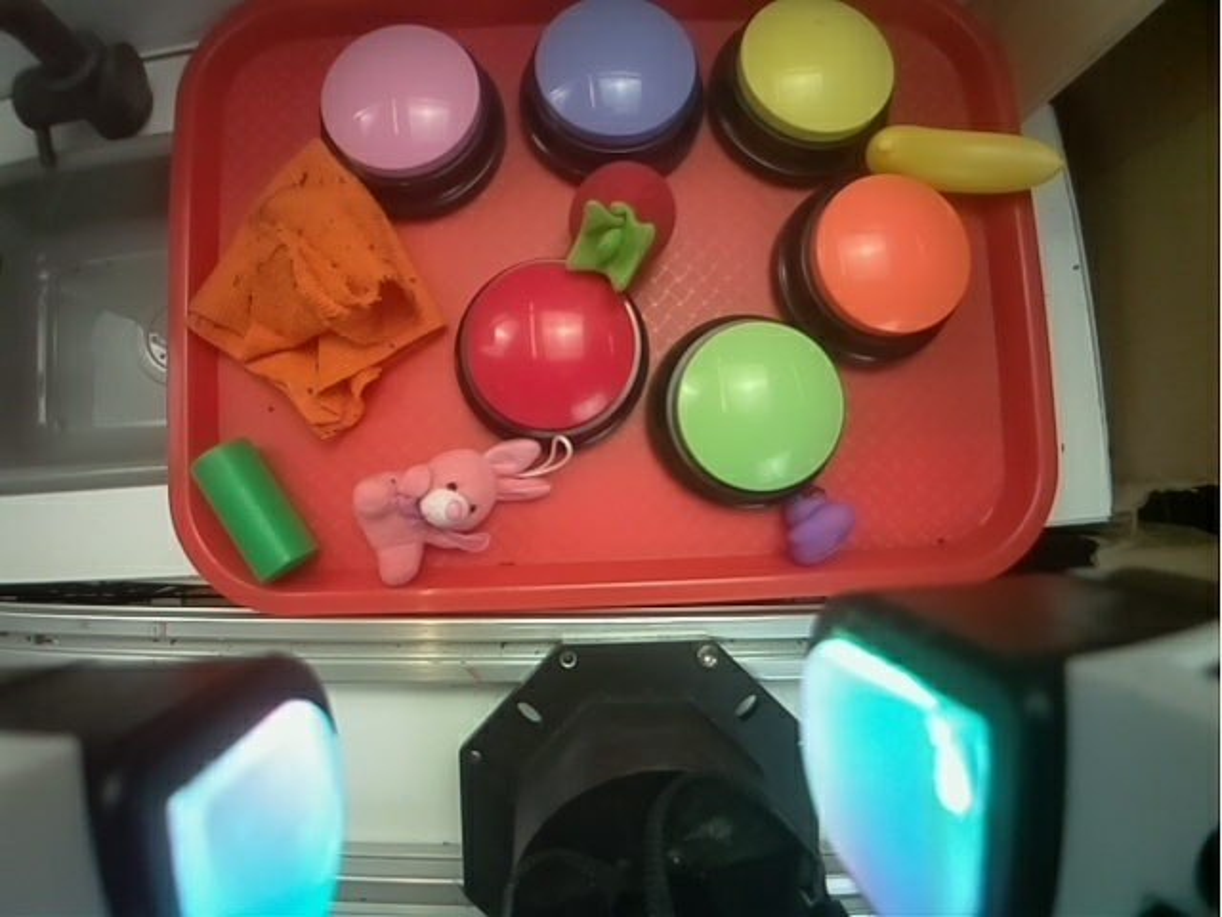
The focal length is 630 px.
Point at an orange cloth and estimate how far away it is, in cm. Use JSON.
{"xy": [308, 287], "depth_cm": 23.9}
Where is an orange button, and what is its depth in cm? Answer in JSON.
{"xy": [888, 258], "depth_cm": 26.5}
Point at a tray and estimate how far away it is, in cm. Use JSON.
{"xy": [993, 383], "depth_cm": 29.7}
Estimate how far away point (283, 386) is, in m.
0.27
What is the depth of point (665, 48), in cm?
26.8
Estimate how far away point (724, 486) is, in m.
0.27
